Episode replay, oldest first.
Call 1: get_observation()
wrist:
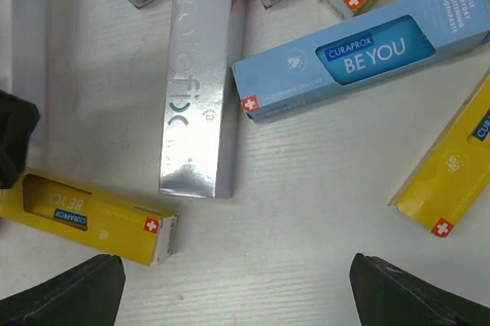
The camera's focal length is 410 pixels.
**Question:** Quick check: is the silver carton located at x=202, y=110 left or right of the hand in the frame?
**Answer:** left

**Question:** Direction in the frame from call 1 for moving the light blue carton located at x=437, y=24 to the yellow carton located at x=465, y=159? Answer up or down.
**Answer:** down

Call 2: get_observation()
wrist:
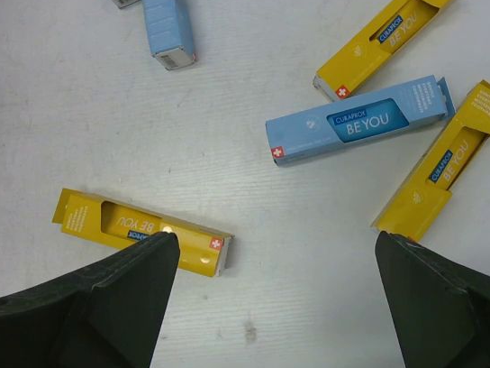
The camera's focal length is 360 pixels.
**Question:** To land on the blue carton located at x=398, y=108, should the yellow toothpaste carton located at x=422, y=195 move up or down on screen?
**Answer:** up

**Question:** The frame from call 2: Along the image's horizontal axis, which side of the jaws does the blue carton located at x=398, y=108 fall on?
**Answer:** right

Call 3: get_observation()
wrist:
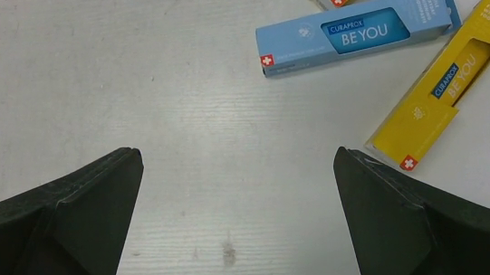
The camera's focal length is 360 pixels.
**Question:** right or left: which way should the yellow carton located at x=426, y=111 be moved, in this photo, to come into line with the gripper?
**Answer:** left

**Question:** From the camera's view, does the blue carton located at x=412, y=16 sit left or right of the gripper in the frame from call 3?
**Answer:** right

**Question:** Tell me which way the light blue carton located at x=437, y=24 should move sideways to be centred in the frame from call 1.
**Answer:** left

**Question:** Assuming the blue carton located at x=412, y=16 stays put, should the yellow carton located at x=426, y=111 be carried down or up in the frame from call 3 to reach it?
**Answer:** up

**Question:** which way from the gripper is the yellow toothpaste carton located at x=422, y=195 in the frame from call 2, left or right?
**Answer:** right

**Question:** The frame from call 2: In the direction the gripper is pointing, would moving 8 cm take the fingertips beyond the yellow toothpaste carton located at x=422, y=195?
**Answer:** no

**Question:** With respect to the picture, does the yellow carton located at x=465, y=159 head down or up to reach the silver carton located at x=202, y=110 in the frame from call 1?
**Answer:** up

